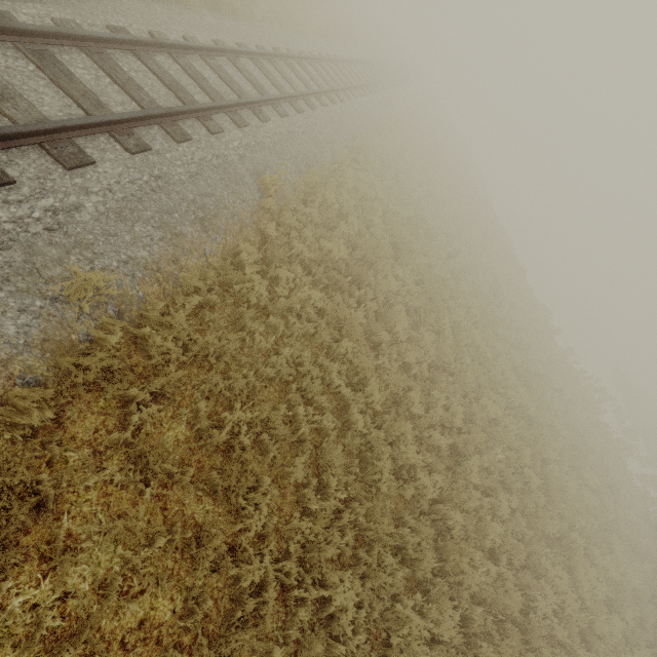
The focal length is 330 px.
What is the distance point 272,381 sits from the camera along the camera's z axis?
18.5 feet

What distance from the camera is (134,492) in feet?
12.0

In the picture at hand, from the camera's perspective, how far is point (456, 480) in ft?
24.5

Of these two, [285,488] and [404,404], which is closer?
[285,488]

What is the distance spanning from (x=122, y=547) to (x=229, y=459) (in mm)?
1446

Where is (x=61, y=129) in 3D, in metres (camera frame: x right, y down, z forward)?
(-3.50, -2.60, 4.30)

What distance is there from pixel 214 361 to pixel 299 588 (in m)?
3.21

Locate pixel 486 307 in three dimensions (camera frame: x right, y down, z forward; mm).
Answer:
(7034, -939, 14664)

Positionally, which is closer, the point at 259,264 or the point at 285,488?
the point at 285,488

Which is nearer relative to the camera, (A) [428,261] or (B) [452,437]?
(B) [452,437]

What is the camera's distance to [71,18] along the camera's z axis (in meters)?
5.61

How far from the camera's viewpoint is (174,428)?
14.0 feet

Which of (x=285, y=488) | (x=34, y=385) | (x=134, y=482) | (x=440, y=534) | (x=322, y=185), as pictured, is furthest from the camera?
(x=322, y=185)

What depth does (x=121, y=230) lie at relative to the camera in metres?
4.50

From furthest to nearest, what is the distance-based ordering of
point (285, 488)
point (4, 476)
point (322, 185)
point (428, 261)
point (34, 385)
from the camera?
point (428, 261) → point (322, 185) → point (285, 488) → point (34, 385) → point (4, 476)

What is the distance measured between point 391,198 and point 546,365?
11228mm

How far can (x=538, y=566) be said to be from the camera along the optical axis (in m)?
7.71

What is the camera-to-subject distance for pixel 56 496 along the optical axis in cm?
328

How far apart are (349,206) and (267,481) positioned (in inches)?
319

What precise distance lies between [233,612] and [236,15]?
1583 cm

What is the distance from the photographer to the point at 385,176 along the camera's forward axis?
14414 mm

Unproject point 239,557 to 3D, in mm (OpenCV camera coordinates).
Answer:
(-1068, 2760, 3951)

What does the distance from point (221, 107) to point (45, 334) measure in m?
6.15
